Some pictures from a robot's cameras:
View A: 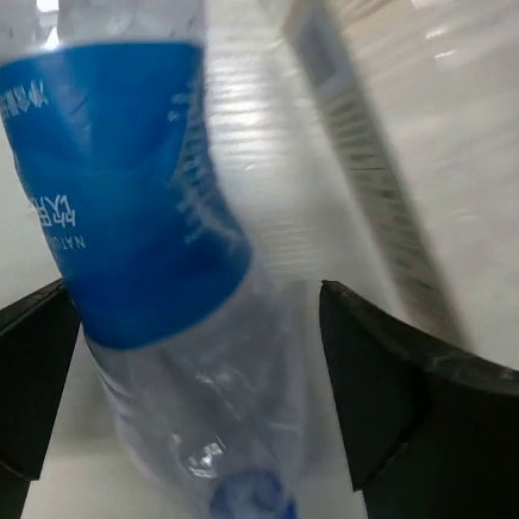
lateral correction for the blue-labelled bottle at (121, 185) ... left
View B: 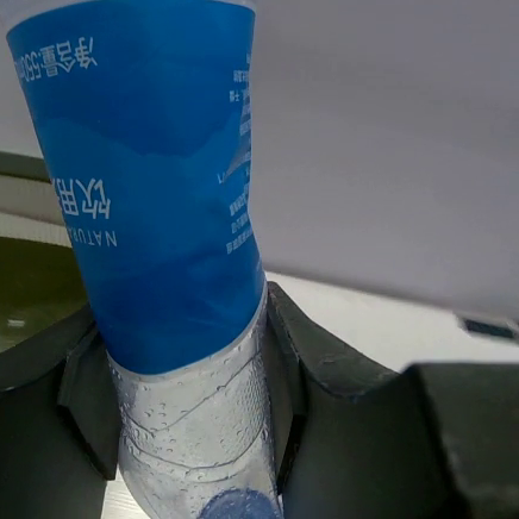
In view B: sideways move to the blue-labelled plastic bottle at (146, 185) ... 8 mm to the left
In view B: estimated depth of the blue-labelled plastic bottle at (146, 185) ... 91 mm
